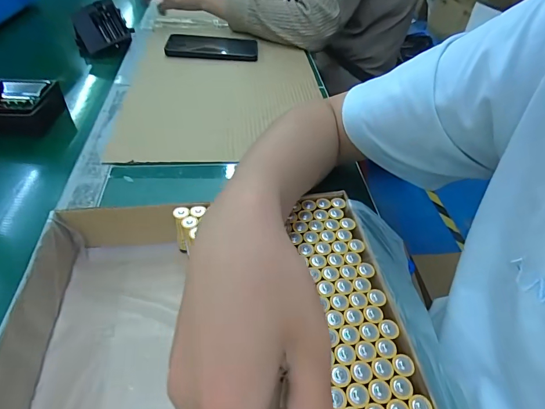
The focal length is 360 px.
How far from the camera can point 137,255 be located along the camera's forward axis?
33.3 centimetres

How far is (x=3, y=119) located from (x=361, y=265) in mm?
460

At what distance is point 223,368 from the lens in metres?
0.156

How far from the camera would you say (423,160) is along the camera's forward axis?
0.313m

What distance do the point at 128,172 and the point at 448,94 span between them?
338mm

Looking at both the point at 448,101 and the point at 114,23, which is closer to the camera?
the point at 448,101

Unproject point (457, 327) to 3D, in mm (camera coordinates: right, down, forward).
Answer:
(159, 105, 298)

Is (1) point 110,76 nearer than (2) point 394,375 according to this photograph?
No

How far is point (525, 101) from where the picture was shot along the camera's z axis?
0.220m

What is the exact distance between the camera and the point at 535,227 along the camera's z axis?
226 millimetres

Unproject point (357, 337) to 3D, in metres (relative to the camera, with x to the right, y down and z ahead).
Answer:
(0.057, 0.089, 0.235)

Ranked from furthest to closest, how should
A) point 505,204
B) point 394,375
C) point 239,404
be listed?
1. point 505,204
2. point 394,375
3. point 239,404

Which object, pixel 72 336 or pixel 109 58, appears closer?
pixel 72 336

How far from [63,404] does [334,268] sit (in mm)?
206

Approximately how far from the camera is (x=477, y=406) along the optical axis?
284 mm

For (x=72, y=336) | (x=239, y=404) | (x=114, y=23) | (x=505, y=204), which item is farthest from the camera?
(x=114, y=23)

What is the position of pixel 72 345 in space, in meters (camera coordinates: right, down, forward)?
(-0.147, 0.103, 0.269)

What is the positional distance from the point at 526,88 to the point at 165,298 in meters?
0.303

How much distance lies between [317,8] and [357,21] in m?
0.152

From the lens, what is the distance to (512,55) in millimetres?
223

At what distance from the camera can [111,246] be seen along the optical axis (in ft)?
1.102

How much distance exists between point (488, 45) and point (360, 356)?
0.226 meters

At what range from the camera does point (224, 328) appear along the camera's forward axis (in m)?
0.161
